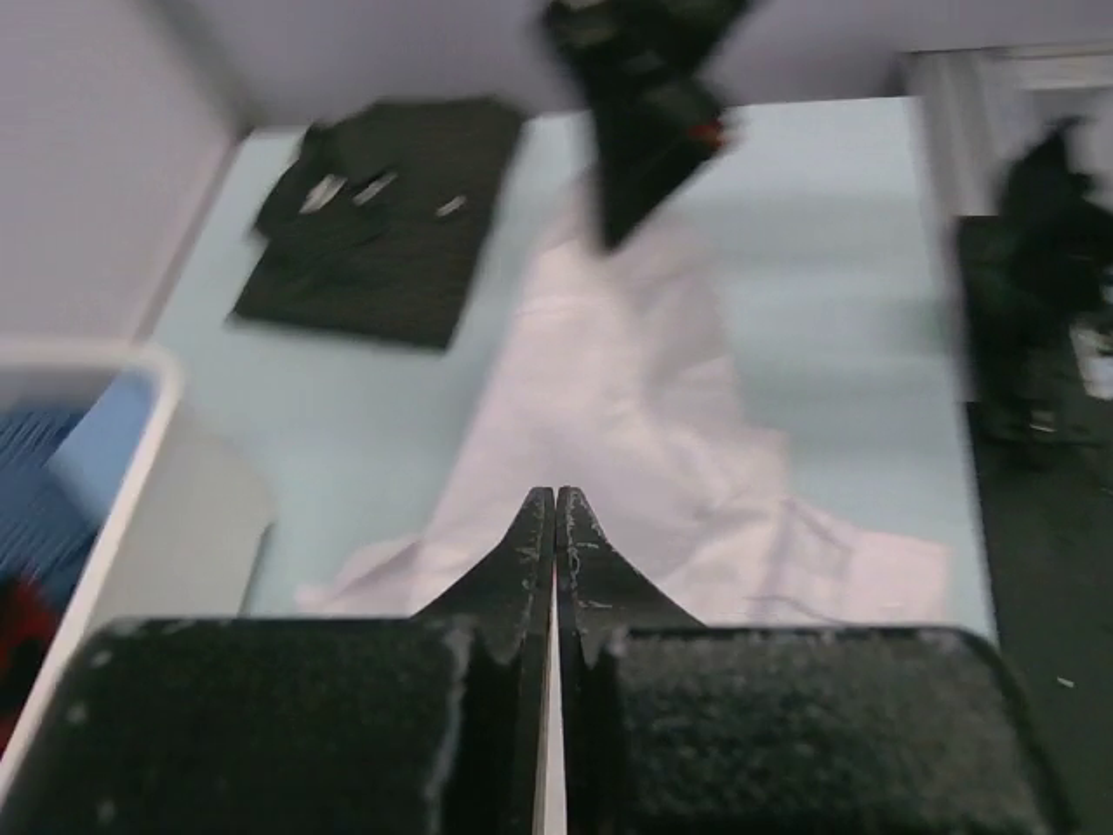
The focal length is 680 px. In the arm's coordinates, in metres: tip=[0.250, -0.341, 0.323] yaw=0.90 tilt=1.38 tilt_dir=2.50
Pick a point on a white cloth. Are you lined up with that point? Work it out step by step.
White cloth: at (613, 400)
Where the gripper would land if it went straight down: (644, 687)
Error right in the picture ≈ -0.002 m
Error up in the picture ≈ 0.139 m
Picture right, in the arm's axes = (cos(yaw), sin(yaw)) = (cos(0.90), sin(0.90)) = (0.622, 0.783)
Picture up, in the arm's axes = (-sin(yaw), cos(yaw)) = (-0.783, 0.622)
Move = error right × picture right + error up × picture up = -0.002 × (0.622, 0.783) + 0.139 × (-0.783, 0.622) = (-0.110, 0.085) m
Goal = tip + move = (0.250, -0.341) + (-0.110, 0.085) = (0.140, -0.256) m
Length of the move = √((-0.110)² + 0.085²) = 0.139 m
Lined up (within 0.02 m)? 0.139 ≥ 0.02, so no
